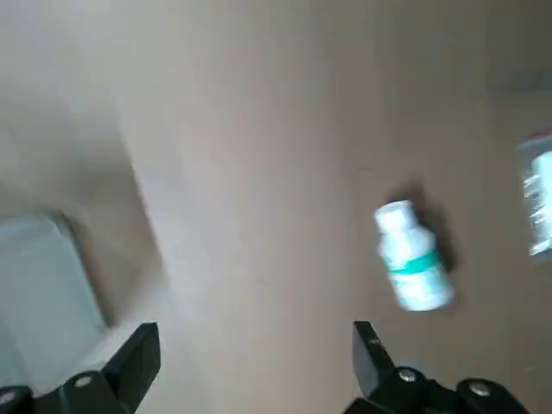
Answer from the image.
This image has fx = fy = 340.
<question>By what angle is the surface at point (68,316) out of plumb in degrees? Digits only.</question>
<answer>0</answer>
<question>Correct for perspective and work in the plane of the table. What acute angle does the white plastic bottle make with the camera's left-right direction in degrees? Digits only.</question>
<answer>62</answer>
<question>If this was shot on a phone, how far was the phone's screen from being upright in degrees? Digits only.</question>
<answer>74</answer>
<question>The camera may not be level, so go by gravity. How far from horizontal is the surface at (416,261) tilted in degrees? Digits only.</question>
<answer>6</answer>
